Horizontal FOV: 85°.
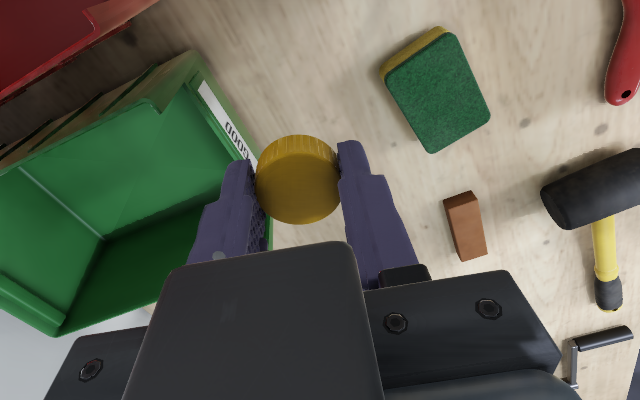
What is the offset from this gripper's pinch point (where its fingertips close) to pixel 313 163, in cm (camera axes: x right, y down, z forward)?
(0.7, -0.4, -1.9)

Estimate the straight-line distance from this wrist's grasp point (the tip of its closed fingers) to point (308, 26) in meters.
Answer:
0.191

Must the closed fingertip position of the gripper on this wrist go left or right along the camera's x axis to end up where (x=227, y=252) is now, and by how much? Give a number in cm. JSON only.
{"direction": "left", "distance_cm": 1.9}

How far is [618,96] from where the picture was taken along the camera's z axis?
33.4 centimetres

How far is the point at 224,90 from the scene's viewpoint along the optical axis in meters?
0.321

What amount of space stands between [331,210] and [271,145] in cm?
3.8

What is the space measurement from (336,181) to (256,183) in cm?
3.3

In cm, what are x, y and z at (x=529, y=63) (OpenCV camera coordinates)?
(19.4, -12.6, 32.3)

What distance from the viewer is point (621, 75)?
0.321 m

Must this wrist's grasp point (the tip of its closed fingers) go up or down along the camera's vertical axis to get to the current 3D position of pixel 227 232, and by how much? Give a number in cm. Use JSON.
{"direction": "down", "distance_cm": 2.1}

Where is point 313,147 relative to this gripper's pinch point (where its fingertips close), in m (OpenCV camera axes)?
(0.007, -0.011, -0.016)

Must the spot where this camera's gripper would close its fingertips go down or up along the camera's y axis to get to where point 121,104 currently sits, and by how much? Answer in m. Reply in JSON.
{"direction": "up", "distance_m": 0.048}

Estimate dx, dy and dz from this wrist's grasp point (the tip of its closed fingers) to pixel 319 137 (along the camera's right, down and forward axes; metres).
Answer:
(0.009, -0.053, 0.198)

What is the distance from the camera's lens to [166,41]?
29.3 cm

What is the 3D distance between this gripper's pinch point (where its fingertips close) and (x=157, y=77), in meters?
0.151

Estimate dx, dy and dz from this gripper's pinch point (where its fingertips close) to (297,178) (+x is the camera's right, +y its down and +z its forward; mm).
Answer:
(0, 2, -16)

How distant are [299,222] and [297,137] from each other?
0.038 meters

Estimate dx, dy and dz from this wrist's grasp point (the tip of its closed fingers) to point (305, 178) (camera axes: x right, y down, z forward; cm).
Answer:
(0.3, 0.2, -1.5)

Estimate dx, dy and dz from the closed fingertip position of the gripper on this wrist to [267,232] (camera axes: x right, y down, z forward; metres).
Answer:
(-0.035, 0.038, 0.134)

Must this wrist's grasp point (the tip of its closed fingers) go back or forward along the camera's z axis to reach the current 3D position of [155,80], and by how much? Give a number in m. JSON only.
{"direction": "forward", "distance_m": 0.074}
